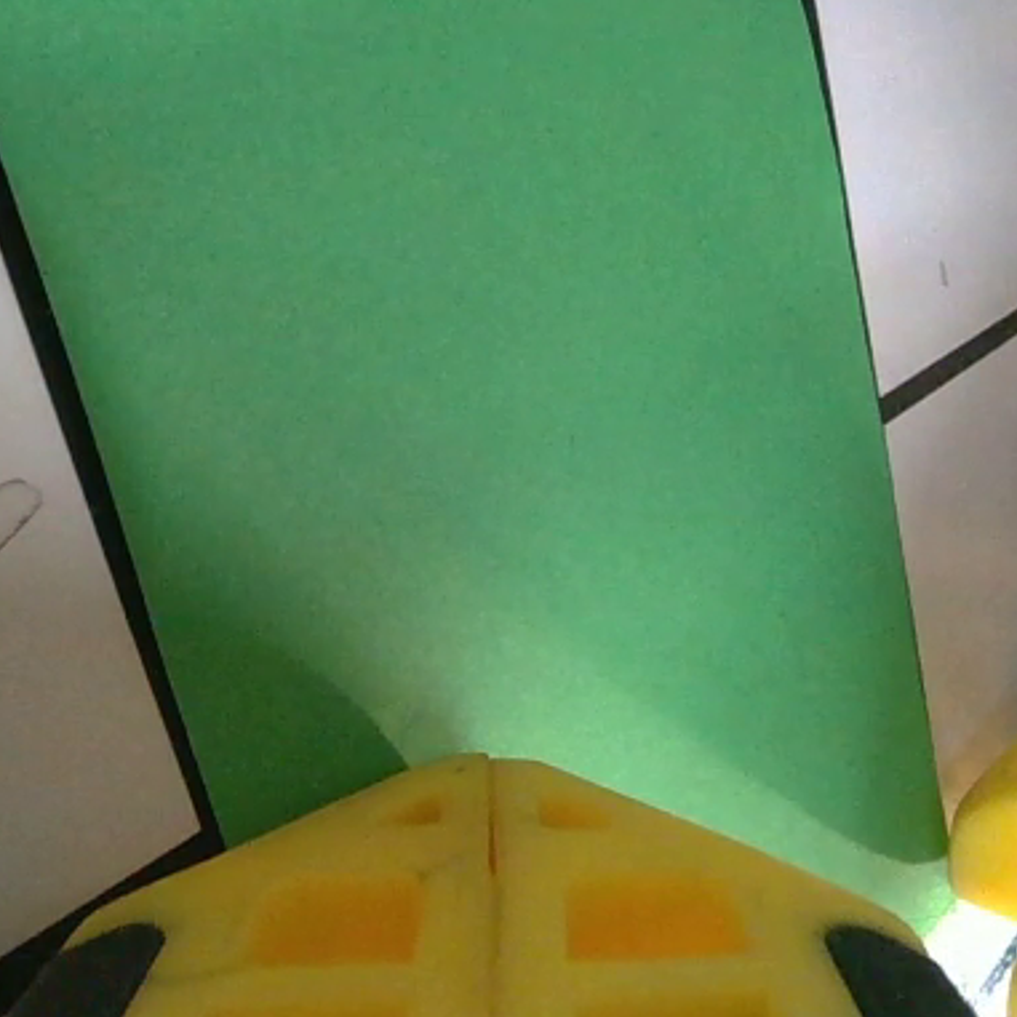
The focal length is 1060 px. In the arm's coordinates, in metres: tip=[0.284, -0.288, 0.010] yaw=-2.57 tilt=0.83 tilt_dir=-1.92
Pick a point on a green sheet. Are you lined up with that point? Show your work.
Green sheet: at (404, 102)
Going straight down, the gripper lands at: (457, 806)
Offset right in the image ≈ -0.007 m
Offset up in the image ≈ 0.061 m
Image right, in the arm's axes = (cos(yaw), sin(yaw)) = (cos(-2.57), sin(-2.57)) = (-0.841, -0.541)
Image up, in the arm's axes = (-sin(yaw), cos(yaw)) = (0.541, -0.841)
Move = offset right · image right + offset up · image up = -0.007 · (-0.841, -0.541) + 0.061 · (0.541, -0.841) = (0.039, -0.048) m
Target = tip + move = (0.284, -0.288) + (0.039, -0.048) = (0.323, -0.336) m
Length of the move = √(0.039² + (-0.048)²) = 0.062 m
Lined up (within 0.02 m)? 0.062 ≥ 0.02, so no
